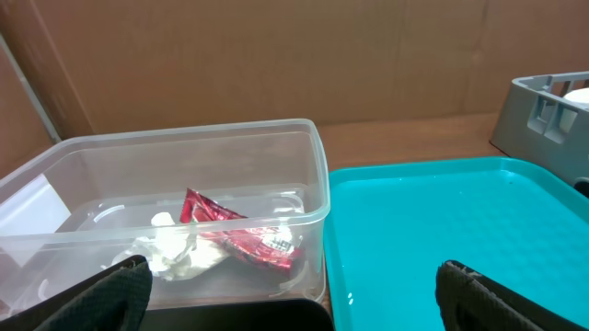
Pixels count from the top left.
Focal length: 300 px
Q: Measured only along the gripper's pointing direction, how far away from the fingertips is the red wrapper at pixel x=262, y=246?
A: Roughly 12.0 centimeters
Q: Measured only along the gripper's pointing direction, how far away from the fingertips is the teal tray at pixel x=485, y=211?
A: Roughly 22.2 centimeters
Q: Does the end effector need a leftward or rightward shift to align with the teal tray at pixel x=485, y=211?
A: Right
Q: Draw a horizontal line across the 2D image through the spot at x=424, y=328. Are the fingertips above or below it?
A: Above
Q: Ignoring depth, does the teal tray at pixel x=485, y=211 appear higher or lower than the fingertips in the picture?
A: Higher
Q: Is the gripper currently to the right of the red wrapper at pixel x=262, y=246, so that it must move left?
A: Yes
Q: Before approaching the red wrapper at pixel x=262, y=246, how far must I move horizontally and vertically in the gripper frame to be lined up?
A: Left 2.7 centimeters / down 9.4 centimeters
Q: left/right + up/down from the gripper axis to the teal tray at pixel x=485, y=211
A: Right 22.4 centimeters / down 13.1 centimeters
